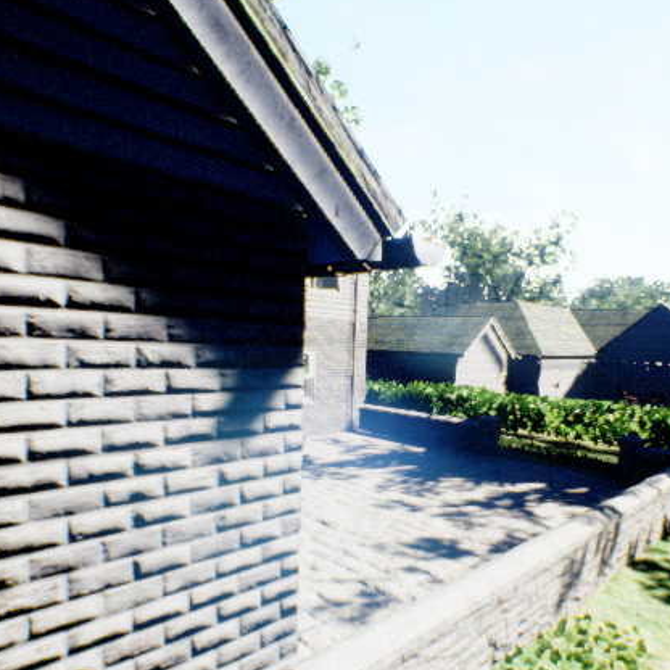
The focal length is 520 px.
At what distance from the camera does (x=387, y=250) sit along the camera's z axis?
2.71 metres

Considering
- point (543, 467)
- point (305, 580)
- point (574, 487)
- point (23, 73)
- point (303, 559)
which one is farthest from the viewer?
point (543, 467)

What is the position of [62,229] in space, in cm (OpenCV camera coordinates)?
(-102, -39, 218)

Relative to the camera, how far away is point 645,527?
6745mm

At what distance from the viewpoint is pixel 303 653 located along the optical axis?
4542mm

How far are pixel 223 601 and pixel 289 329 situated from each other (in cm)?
143

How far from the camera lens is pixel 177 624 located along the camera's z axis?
96.2 inches

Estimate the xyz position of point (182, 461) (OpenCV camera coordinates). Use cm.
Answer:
(-69, 60, 247)

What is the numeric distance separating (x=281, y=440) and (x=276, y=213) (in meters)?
1.20

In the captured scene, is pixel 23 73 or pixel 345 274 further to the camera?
pixel 345 274

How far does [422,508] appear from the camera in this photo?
865 cm

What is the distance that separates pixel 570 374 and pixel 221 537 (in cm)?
4023

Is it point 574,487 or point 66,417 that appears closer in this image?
point 66,417

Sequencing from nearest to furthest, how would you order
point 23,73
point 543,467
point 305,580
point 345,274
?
point 23,73 < point 345,274 < point 305,580 < point 543,467

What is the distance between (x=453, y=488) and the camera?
32.3 feet

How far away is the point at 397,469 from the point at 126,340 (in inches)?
389

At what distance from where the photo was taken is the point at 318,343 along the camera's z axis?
1571 cm

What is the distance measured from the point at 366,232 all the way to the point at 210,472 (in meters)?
1.41

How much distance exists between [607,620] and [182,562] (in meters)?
4.80

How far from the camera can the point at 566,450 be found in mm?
17803

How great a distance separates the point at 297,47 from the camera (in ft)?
7.43

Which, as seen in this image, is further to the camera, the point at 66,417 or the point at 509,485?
the point at 509,485

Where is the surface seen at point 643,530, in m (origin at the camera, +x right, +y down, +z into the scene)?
(4.45, 2.83, 6.70)
